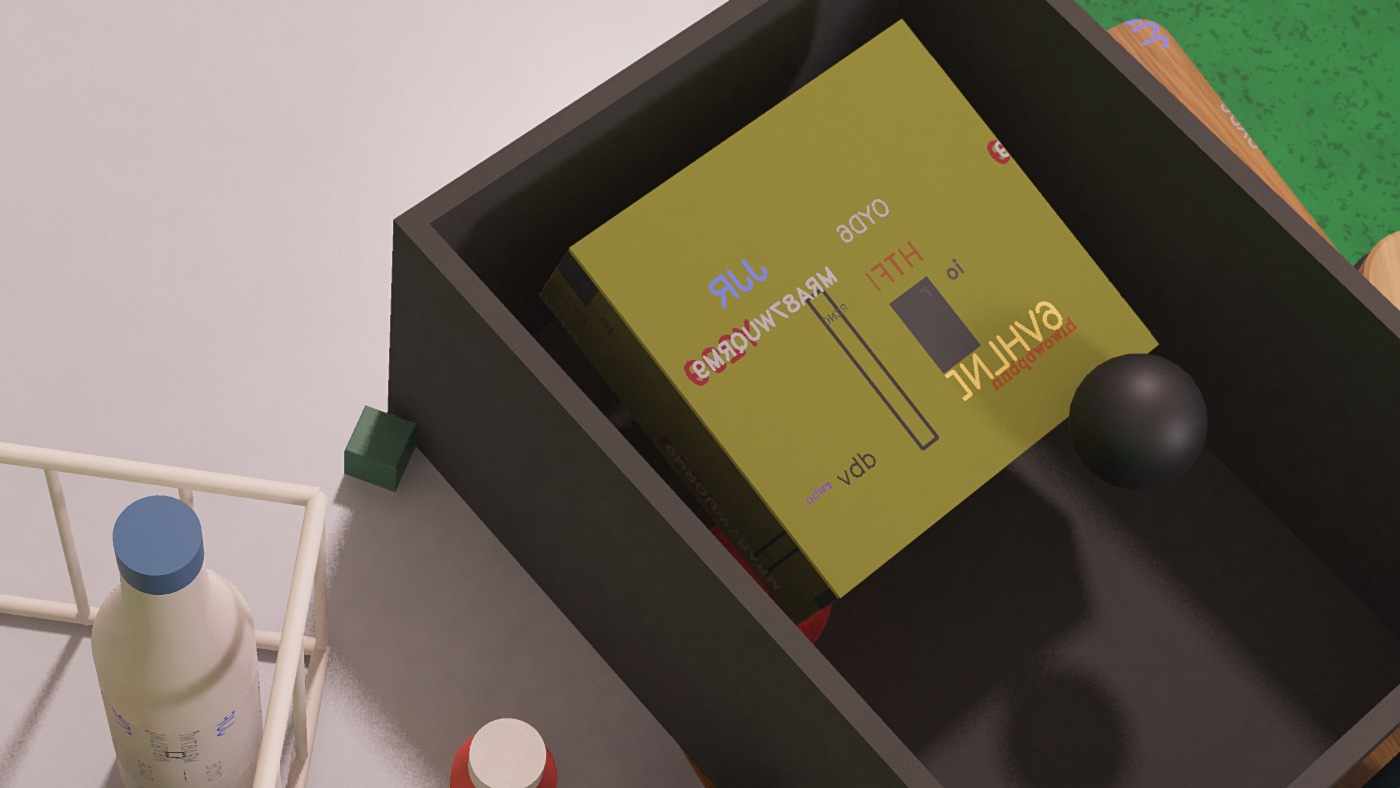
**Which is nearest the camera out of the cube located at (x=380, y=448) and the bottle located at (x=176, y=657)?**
The bottle

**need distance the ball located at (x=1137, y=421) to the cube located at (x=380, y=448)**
About 13 inches

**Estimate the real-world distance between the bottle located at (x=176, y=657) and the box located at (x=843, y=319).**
About 12 inches

